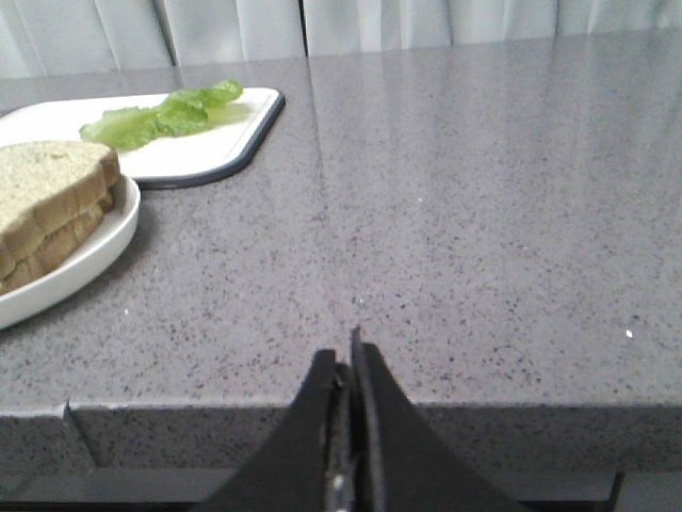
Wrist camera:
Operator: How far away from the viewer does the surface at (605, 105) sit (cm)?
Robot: 45.2 cm
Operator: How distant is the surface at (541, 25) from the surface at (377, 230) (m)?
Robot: 0.552 m
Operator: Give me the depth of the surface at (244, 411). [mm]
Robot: 200 mm
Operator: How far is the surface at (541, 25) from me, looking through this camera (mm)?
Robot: 706 mm
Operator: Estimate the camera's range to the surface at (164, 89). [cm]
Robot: 65.3 cm
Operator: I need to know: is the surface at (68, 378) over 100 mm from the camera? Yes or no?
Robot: Yes
